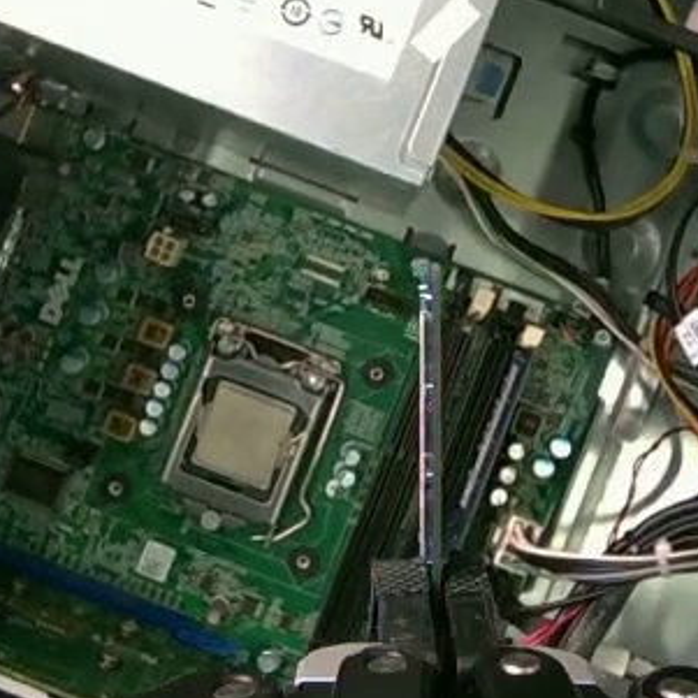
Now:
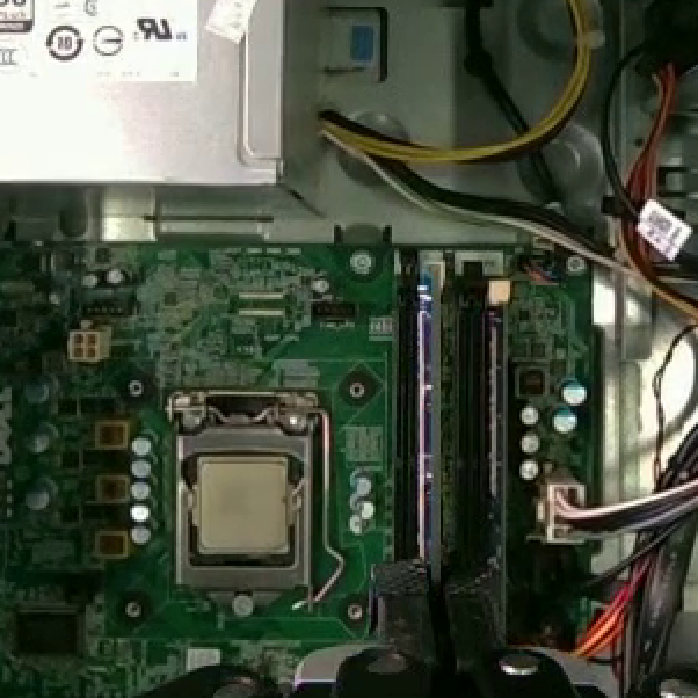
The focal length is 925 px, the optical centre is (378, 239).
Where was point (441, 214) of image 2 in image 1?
[504, 251]
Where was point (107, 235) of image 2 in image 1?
[212, 161]
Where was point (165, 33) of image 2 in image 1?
[378, 33]
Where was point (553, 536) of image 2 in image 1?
[499, 561]
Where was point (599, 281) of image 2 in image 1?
[616, 360]
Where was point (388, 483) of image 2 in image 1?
[373, 463]
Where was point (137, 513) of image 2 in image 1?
[151, 408]
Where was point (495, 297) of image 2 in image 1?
[526, 340]
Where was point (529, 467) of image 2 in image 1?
[499, 495]
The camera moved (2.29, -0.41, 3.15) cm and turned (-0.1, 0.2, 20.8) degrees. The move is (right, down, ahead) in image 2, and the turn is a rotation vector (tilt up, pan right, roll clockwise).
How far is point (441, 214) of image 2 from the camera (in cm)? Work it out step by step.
Same point in image 1: (504, 251)
Lens distortion: small
Corrected for the turn = (504, 251) rotated by (0.1, -0.2, -20.8) degrees = (497, 204)
Parallax in x = 497 - 441 = 56 px
Pixels from centre = 497 - 378 = 119 px
Depth = (focal length * move right - pixels from centre * move ahead) / parallax = (925 * 2.29 - 119 * 3.15) / 56 = (2118.25 - 374.85) / 56 = 1743.4 / 56 = 31.1 cm
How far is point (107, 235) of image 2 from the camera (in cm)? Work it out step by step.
Same point in image 1: (212, 161)
Lens distortion: small
Corrected for the turn = (212, 161) rotated by (0.1, -0.2, -20.8) degrees = (192, 224)
Parallax in x = 192 - 107 = 85 px
Pixels from centre = 192 - 378 = -186 px
Depth = (focal length * move right - pixels from centre * move ahead) / parallax = (925 * 2.29 - (-186) * 3.15) / 85 = (2118.25 - (-585.9)) / 85 = 2704.15 / 85 = 31.8 cm
